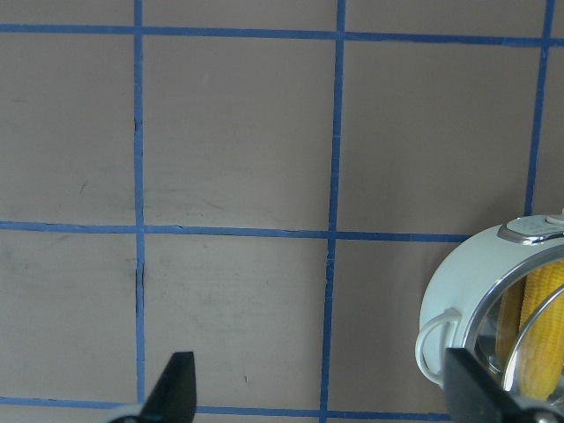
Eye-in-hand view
In this image, the depth of pixel [67, 361] is roughly 0.533m.
The range from the camera to pixel [185, 233] is 0.512m.
Measured from the camera, pixel [45, 189] is 0.508m away.
Relative to the camera, pixel [91, 18] sits at a depth of 0.484m.
Seen from the camera, pixel [107, 260] lies at a depth of 0.517m.
Seen from the camera, pixel [80, 292] lies at a depth of 0.522m.
Going straight from pixel [67, 361] to pixel [25, 16] covers 0.434m.
